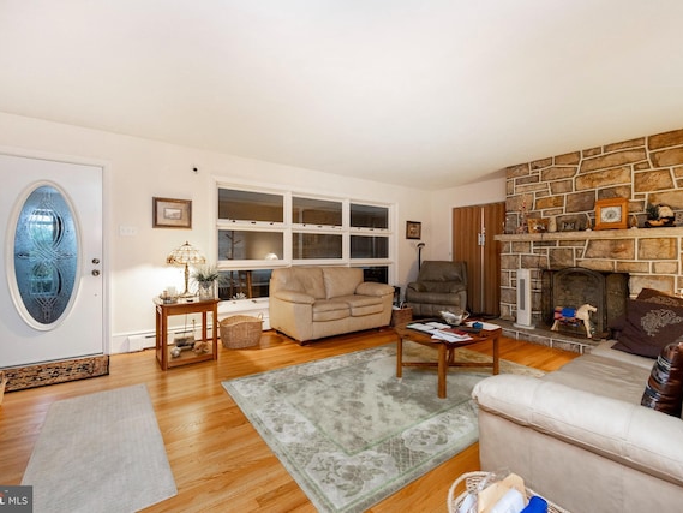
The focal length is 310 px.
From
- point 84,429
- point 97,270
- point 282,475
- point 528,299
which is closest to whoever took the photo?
point 282,475

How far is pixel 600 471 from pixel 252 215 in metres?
4.08

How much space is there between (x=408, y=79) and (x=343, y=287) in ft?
9.68

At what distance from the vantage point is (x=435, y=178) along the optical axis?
5363mm

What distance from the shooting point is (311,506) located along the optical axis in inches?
54.9

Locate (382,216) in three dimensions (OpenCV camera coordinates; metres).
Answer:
(0.75, -0.75, 5.86)

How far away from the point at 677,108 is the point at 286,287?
4.31 metres

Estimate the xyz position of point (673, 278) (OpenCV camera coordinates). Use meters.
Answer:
(3.57, 0.23, 3.46)

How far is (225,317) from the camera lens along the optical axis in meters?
4.01

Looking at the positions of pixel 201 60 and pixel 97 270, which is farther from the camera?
pixel 97 270

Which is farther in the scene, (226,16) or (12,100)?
(12,100)

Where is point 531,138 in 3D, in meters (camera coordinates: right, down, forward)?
(2.12, -1.32, 3.55)

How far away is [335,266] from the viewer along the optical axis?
5.16 meters

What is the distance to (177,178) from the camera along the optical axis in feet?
12.1

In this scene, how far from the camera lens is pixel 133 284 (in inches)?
135

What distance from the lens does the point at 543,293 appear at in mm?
4476

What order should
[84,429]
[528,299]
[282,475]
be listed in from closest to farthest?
[282,475]
[84,429]
[528,299]

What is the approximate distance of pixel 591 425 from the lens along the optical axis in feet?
3.59

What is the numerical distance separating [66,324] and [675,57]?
215 inches

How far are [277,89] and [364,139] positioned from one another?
4.42 feet

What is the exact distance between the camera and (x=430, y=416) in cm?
215

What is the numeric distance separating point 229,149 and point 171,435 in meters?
3.13
